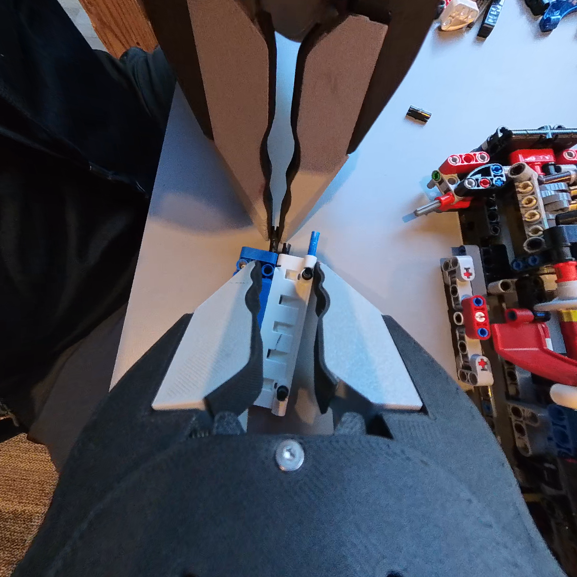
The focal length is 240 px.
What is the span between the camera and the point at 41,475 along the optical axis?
762 millimetres

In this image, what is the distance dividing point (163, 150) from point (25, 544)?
1.242 m

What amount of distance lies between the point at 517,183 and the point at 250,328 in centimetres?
15.8

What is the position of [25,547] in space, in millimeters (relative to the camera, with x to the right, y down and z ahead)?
(-786, 774, 723)

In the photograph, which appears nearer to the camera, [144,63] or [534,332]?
[534,332]

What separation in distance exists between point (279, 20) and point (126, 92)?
208 mm

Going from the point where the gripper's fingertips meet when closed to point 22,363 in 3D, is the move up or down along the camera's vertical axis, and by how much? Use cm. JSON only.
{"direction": "down", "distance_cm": 7.2}

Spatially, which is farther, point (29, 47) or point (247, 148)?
point (29, 47)

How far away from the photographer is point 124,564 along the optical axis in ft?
0.121

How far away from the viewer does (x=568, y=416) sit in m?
0.092

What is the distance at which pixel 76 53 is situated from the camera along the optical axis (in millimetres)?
184

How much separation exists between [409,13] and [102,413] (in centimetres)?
14.6

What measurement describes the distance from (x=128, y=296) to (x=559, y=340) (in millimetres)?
315

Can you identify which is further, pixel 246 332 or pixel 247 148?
pixel 247 148

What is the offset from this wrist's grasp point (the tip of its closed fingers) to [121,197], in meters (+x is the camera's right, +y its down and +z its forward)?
(-0.135, -0.060, 0.044)

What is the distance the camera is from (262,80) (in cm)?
8.8

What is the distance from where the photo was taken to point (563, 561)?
89mm

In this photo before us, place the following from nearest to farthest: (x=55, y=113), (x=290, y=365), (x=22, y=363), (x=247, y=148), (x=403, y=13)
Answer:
1. (x=403, y=13)
2. (x=247, y=148)
3. (x=290, y=365)
4. (x=55, y=113)
5. (x=22, y=363)

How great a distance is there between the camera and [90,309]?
0.664ft

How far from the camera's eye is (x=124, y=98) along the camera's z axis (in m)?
0.216

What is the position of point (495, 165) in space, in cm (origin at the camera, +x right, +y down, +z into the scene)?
(11.6, -6.9, 13.6)

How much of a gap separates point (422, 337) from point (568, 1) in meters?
0.277

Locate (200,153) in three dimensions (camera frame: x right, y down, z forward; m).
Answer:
(-0.063, -0.097, 0.173)

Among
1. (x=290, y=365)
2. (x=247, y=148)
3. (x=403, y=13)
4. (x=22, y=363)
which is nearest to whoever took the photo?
(x=403, y=13)

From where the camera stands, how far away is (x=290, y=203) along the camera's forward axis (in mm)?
126

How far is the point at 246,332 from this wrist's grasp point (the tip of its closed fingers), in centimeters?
7.5

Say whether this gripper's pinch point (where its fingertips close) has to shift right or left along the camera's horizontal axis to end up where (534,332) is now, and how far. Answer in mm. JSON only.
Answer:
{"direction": "right", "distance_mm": 126}
